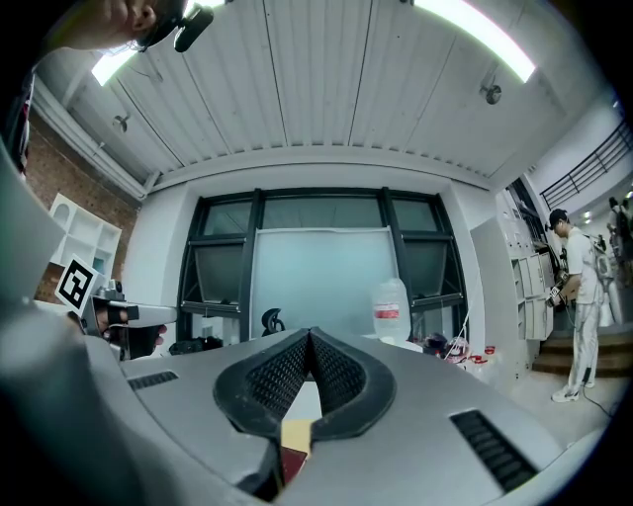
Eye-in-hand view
Report the depth value at point <326, 187>. Give it in centimetres. Roughly is fine. Number only.
183
Can you tell how far point <341, 286> is from the camera, in centimetres? Roughly is fine. Number only.
154
How far away from the viewer does point <264, 155> sit, in centimetres? Roughly is fine. Number only.
150
I want to know how far point <340, 175> is from the camera. Give it in centimetres. Roughly is fine. Number only.
165
Less than 310 centimeters from the camera: is that where point <296, 283> is? Reply YES or NO.
YES
